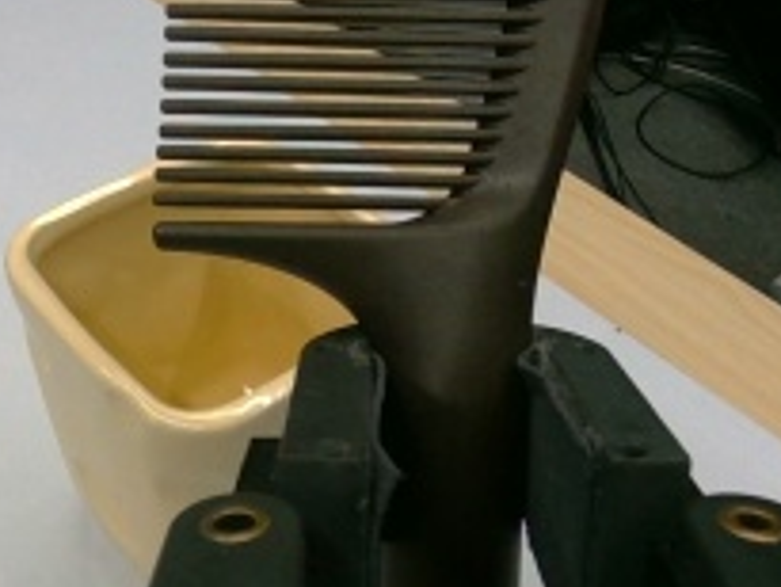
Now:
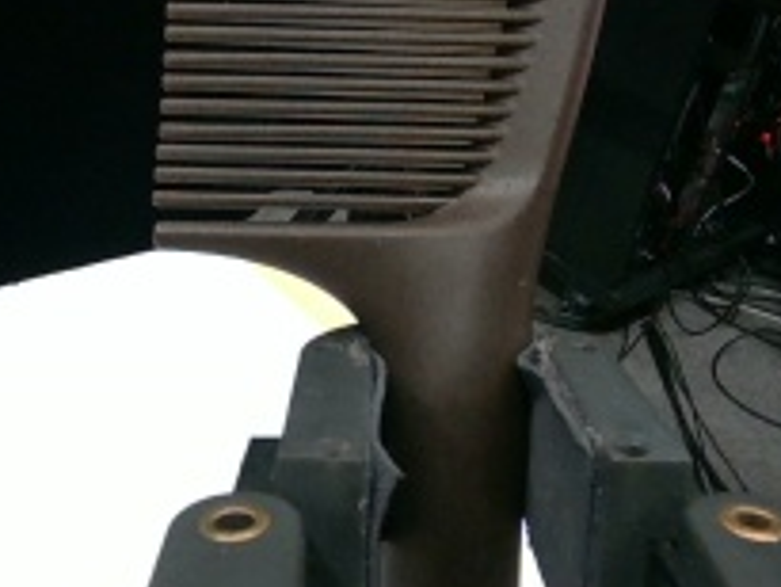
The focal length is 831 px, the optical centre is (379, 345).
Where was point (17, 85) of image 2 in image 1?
out of view
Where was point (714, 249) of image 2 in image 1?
[641, 7]
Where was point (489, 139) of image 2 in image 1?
moved
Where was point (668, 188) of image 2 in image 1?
out of view
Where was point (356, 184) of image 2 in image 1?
moved
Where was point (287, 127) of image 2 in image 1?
moved
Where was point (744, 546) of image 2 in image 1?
on the gripper
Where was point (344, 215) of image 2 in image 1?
moved
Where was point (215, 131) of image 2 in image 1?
moved
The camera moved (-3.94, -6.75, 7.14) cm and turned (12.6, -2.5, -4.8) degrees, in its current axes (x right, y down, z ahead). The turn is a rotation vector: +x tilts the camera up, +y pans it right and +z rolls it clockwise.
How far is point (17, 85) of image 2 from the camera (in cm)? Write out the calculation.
In image 1: out of view, so can't triangulate
Depth ≈ 47.0 cm
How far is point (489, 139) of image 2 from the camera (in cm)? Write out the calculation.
In image 1: it moved, so can't triangulate
Depth ≈ 9.4 cm
